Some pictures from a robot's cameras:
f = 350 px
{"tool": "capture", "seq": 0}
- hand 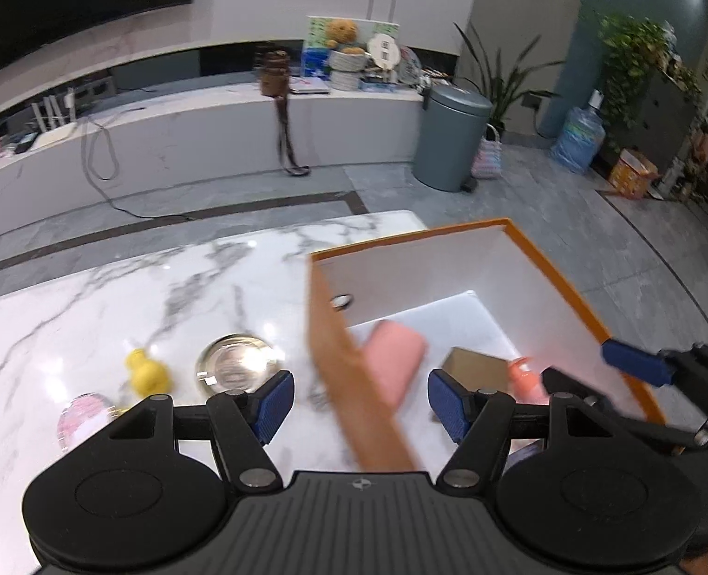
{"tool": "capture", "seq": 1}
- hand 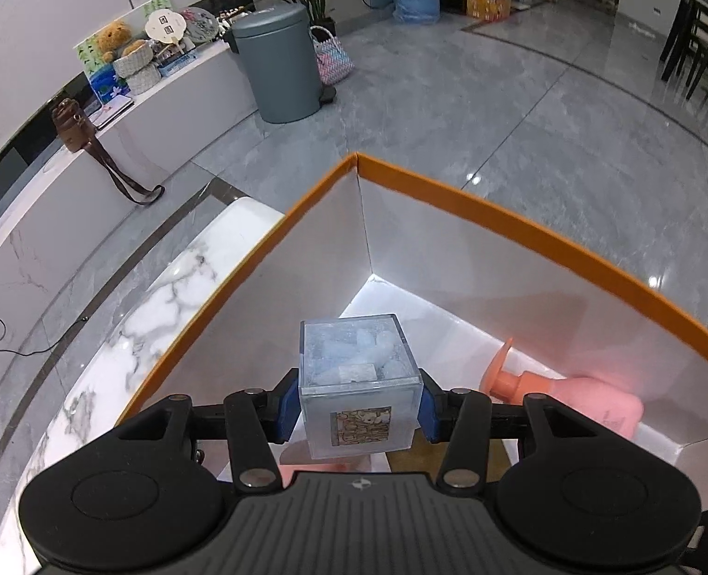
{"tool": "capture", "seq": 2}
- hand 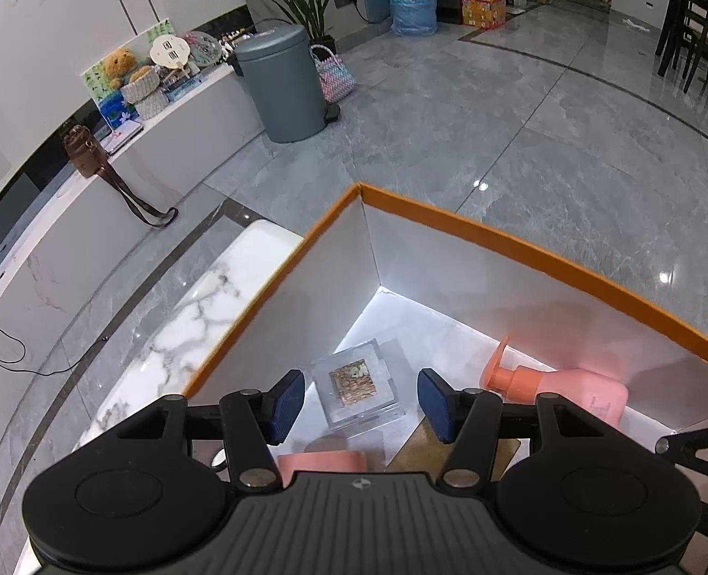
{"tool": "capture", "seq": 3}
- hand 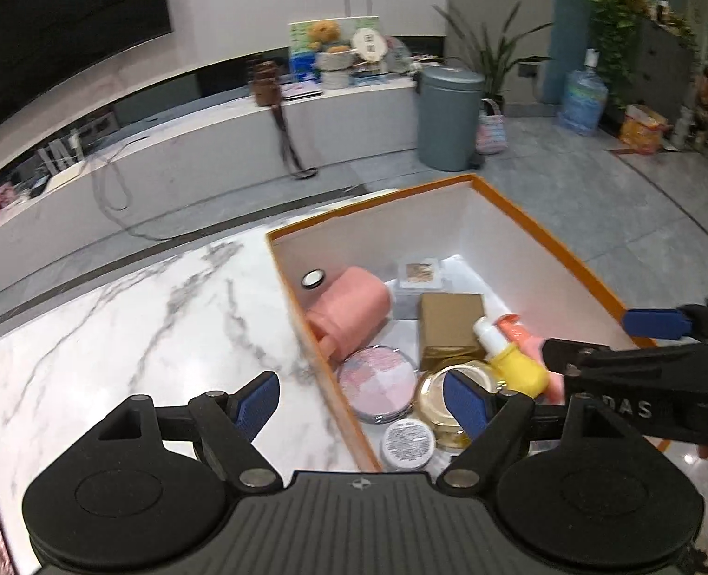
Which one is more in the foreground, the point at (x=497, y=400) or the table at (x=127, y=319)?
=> point at (x=497, y=400)
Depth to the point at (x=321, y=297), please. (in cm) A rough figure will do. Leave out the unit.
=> 29
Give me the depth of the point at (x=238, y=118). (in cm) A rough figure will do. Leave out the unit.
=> 105
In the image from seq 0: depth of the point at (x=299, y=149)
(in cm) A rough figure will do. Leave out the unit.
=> 121
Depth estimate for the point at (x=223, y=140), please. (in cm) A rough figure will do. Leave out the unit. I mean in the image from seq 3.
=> 108
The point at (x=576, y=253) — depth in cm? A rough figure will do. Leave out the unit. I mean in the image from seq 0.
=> 116
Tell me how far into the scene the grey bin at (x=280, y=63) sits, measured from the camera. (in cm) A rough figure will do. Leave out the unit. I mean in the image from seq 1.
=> 87
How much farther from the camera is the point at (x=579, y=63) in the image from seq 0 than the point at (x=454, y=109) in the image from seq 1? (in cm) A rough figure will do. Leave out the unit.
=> 40
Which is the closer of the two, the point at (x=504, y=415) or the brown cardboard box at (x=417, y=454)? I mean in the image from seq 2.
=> point at (x=504, y=415)
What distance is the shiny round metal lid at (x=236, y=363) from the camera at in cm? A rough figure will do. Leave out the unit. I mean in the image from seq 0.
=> 27
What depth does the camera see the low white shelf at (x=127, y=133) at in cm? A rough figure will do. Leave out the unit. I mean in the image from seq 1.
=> 80
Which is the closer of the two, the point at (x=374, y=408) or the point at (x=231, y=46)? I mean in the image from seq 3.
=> point at (x=374, y=408)
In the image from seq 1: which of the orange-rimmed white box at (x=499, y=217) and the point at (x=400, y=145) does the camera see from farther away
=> point at (x=400, y=145)
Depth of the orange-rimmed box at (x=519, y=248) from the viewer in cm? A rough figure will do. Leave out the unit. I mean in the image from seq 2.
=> 16
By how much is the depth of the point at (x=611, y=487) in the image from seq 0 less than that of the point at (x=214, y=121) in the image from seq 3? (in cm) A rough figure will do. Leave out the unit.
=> 100
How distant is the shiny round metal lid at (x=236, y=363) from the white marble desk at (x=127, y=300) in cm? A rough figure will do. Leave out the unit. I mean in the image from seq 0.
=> 17
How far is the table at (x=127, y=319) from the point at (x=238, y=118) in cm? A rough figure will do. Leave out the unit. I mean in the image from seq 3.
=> 94
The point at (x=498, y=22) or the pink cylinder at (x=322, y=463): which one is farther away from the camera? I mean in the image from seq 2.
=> point at (x=498, y=22)
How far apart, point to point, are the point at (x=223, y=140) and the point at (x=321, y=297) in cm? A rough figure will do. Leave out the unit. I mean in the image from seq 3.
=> 104
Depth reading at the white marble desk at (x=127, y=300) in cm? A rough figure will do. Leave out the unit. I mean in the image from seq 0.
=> 33
